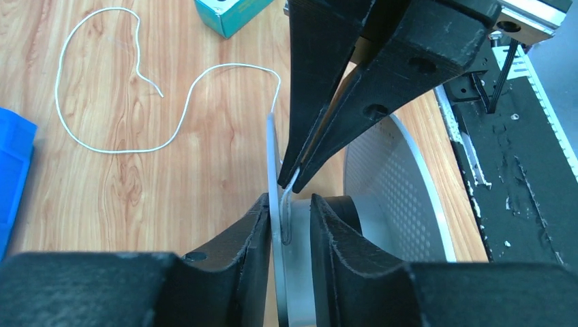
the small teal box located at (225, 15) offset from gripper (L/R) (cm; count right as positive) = -8
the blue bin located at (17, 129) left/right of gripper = left
